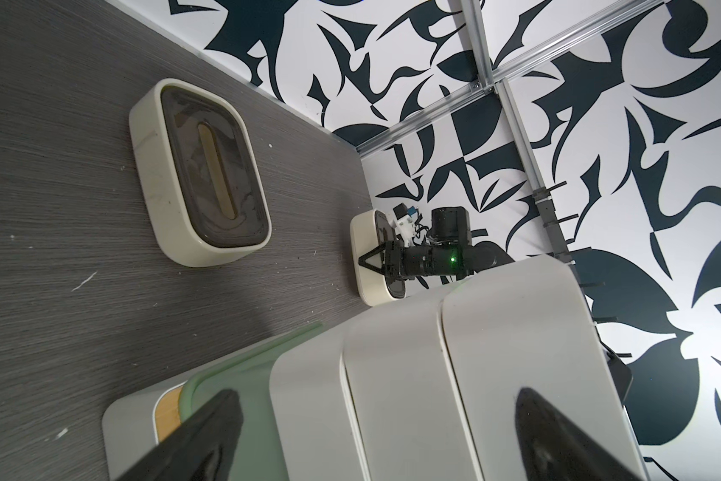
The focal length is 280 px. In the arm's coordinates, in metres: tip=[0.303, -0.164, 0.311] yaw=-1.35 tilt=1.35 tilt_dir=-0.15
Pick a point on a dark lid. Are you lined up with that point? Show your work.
Dark lid: pixel (220, 186)
Spot straight below the gripper: (48, 455)
Offset right in the picture ≈ 0.004 m
Offset up in the picture ≈ 0.246 m
Picture right, in the arm's axes = (cos(yaw), sin(yaw)) = (cos(-1.35), sin(-1.35)) = (0.219, -0.976)
Picture up, in the arm's axes = (-sin(yaw), cos(yaw)) = (0.976, 0.219)
Move = offset right × picture right + offset up × picture up = 0.004 × (0.219, -0.976) + 0.246 × (0.976, 0.219) = (0.241, 0.050) m
New position = tip + move = (0.303, -0.164) + (0.241, 0.050) = (0.544, -0.114) m
Distance to move = √(0.241² + 0.050²) = 0.246 m
Lined up (within 0.02 m)? 0.246 ≥ 0.02, so no
